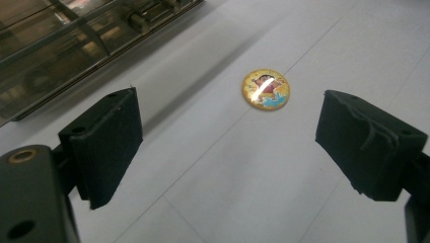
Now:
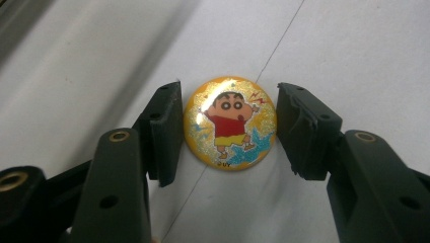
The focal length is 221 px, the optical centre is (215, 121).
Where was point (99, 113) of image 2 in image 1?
[201, 75]
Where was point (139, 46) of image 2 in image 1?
[226, 51]
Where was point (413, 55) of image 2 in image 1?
[368, 80]
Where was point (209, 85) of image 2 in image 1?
[259, 70]
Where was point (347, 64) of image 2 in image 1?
[331, 77]
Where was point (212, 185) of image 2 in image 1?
[252, 115]
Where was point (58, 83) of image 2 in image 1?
[184, 59]
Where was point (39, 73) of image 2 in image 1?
[176, 53]
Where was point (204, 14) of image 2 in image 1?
[260, 44]
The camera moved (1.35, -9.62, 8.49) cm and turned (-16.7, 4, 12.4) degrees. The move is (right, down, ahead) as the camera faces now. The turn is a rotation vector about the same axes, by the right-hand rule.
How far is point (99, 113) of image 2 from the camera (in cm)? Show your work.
Match in image 1: (201, 75)
Lens distortion: small
Without the rotation = (201, 75) rotated by (16.7, -4, -12.4) degrees = (165, 8)
Parallax in y = 8 - 113 = -105 px
Pixels from centre = 8 - 121 = -113 px
Depth = (focal length * move down - pixels from centre * move ahead) / parallax = (221 * (-9.62) - (-113) * 8.49) / (-105) = (-2126.02 - (-959.37)) / (-105) = -1166.65 / (-105) = 11.1 cm
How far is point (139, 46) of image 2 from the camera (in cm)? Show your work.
Match in image 1: (226, 51)
Lens distortion: small
Without the rotation = (226, 51) rotated by (16.7, -4, -12.4) degrees = (186, -28)
Parallax in y = -28 - 46 = -74 px
Pixels from centre = -28 - 121 = -149 px
Depth = (focal length * move down - pixels from centre * move ahead) / parallax = (221 * (-9.62) - (-149) * 8.49) / (-74) = (-2126.02 - (-1265.01)) / (-74) = -861.01 / (-74) = 11.6 cm
